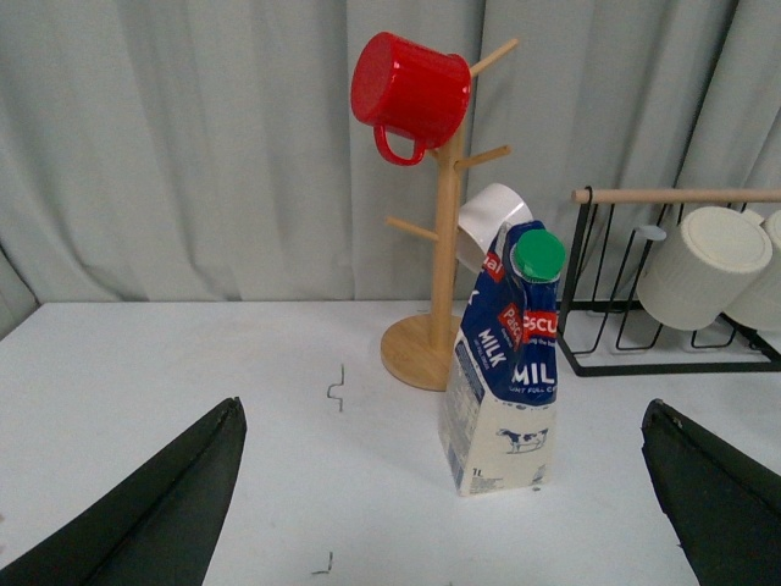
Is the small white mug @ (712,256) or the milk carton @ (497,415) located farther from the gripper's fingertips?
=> The small white mug
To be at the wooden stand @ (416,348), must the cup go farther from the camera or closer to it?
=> Farther
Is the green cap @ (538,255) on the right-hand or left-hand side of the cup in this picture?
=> Right
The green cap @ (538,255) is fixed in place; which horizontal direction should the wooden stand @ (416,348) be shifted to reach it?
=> Right
